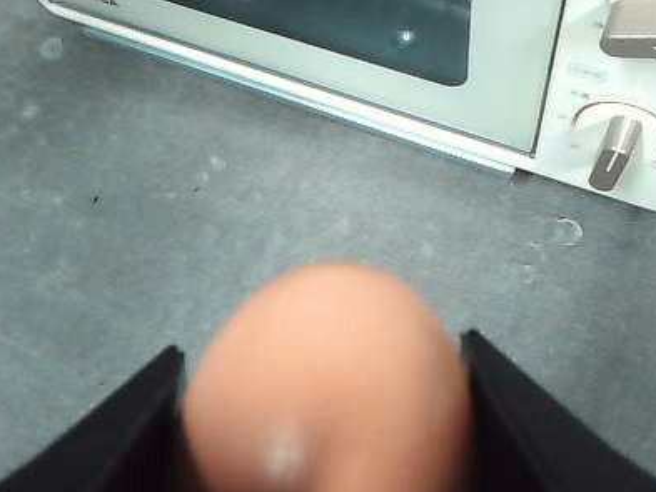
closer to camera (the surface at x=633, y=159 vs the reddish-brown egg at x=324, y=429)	the reddish-brown egg at x=324, y=429
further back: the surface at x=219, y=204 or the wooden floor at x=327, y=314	no wooden floor in this image
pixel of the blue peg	no blue peg visible
